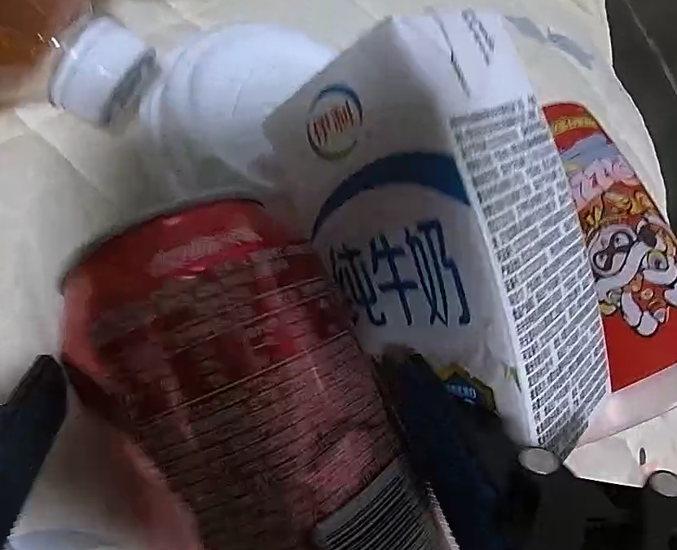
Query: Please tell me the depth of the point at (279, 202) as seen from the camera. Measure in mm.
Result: 142 mm.
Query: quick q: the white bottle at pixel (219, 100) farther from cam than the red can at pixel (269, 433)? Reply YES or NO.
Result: YES.
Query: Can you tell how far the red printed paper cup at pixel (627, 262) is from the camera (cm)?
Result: 13.8 cm.
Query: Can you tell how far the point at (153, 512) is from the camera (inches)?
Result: 3.2 in.
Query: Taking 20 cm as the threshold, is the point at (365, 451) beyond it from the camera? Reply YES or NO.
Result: NO.
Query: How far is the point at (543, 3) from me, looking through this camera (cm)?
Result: 31.3 cm.
